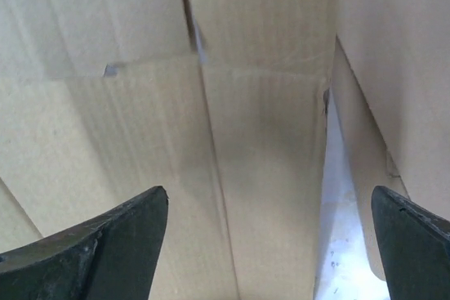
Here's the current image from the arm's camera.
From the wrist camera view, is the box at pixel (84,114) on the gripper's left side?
yes
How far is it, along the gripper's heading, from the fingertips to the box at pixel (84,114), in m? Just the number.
0.099
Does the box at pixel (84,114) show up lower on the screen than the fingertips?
no
